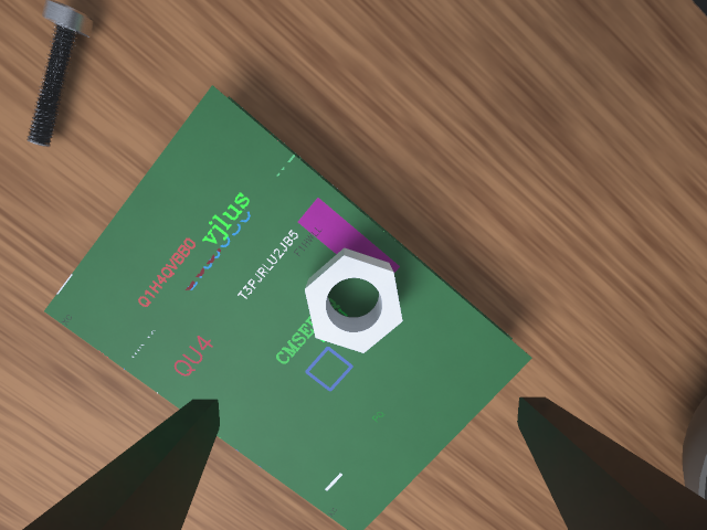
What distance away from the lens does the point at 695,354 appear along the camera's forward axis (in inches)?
9.75

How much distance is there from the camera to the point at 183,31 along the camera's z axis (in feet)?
0.69

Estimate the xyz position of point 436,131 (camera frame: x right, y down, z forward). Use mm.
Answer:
(42, -67, 222)

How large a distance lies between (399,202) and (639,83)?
13.1cm

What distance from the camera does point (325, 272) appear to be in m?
0.19

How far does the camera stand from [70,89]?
216 millimetres

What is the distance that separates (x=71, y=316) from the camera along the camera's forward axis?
0.689ft

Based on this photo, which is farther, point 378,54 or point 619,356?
point 619,356

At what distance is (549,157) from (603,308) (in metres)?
0.09

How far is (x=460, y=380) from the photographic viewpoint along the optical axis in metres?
0.22

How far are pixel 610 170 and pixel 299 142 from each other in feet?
0.52

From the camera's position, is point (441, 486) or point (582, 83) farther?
point (441, 486)

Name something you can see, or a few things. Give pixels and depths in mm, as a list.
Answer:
- nut (356, 327): 198 mm
- book (245, 324): 212 mm
- bolt (56, 67): 203 mm

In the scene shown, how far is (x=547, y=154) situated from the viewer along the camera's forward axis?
0.23 metres

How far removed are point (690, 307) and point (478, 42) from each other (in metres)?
0.18

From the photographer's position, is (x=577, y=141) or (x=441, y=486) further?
(x=441, y=486)

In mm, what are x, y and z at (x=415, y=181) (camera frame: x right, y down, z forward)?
(32, -43, 227)

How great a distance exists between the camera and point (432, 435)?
0.23 meters
